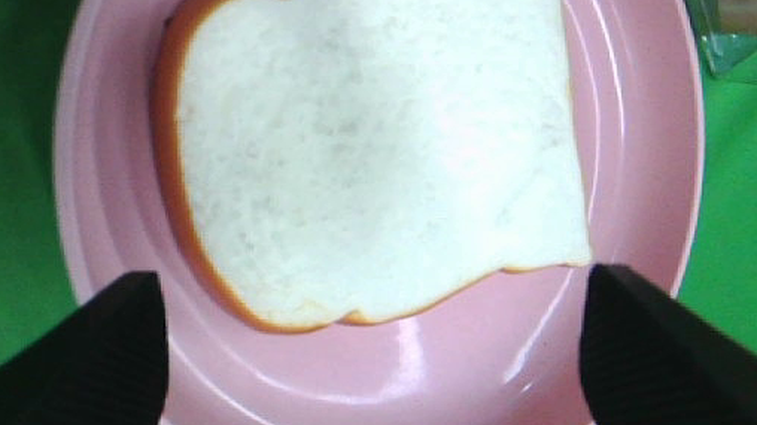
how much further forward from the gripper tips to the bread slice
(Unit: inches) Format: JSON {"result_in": 3.4}
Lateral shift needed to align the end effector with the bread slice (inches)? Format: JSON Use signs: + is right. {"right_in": 0.1}
